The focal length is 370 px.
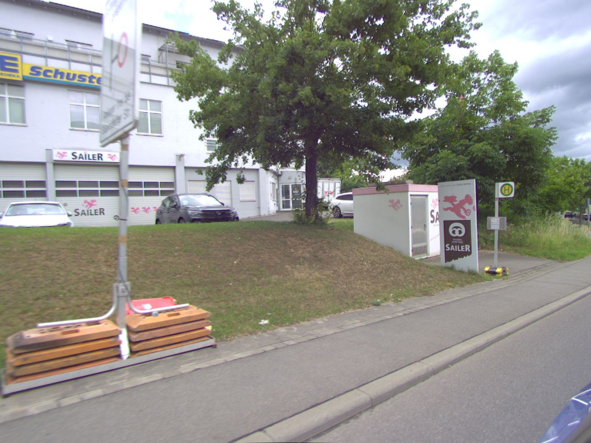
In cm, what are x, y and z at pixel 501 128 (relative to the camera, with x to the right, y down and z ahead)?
(900, -392, 1619)

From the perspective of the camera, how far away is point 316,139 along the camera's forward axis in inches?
402

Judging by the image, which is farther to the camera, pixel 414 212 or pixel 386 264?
pixel 414 212

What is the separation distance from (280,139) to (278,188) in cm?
2143

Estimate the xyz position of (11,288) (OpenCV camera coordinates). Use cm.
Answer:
(-356, 80, 455)

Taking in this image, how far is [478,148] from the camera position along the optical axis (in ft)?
53.6

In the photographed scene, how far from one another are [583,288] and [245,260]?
24.1ft

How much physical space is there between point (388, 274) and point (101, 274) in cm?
564

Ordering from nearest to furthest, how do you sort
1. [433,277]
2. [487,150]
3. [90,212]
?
[433,277], [487,150], [90,212]

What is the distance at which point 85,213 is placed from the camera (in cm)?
2058

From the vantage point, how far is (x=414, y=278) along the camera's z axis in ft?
26.9

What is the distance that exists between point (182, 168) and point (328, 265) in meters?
18.0

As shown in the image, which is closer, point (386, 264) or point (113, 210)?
point (386, 264)

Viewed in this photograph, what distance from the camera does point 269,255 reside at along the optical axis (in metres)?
7.49

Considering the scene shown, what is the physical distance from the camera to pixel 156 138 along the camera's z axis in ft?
73.5

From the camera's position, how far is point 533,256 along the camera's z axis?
1399cm

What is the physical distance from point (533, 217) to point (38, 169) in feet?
87.4

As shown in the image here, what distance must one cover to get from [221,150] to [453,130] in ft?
44.7

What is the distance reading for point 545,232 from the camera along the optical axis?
58.1ft

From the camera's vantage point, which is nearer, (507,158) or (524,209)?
(524,209)

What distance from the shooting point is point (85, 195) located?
67.7 feet

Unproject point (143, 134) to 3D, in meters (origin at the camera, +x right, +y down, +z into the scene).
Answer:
(-9.25, -5.06, 22.04)

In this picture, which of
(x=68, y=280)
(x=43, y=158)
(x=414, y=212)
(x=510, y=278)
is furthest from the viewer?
(x=43, y=158)
